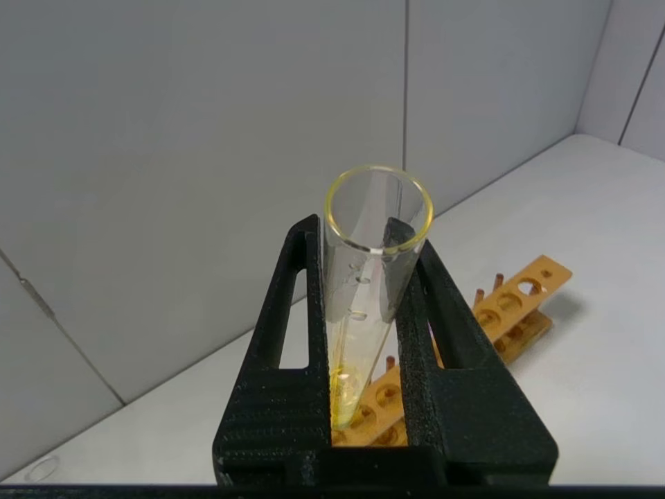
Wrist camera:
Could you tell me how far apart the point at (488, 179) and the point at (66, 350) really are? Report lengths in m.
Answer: 0.574 meters.
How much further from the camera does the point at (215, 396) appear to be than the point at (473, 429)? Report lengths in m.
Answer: 0.399 meters.
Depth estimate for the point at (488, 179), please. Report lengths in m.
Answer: 0.665 meters.
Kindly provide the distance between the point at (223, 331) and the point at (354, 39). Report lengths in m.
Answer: 0.330 meters.
